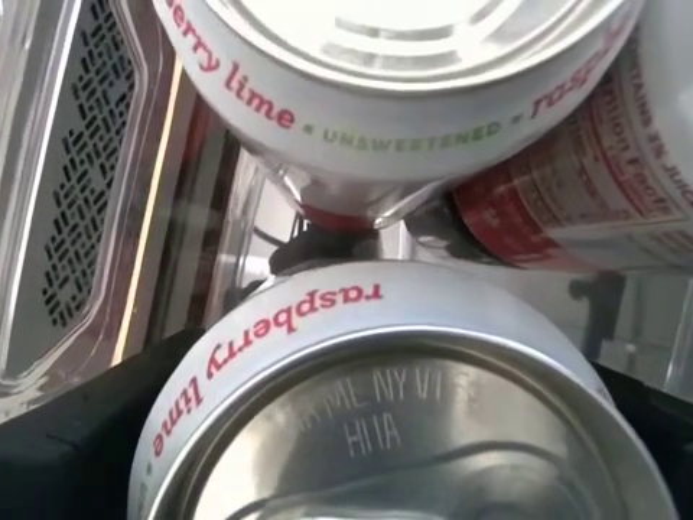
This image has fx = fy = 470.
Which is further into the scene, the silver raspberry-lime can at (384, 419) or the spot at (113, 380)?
The spot at (113, 380)
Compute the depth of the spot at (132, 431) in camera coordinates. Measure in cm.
6.9 cm
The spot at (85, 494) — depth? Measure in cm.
5.8 cm
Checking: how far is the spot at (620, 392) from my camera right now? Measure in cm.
7.3 cm
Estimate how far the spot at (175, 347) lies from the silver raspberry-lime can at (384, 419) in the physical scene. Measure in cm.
5.2 cm
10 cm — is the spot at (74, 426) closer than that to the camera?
Yes
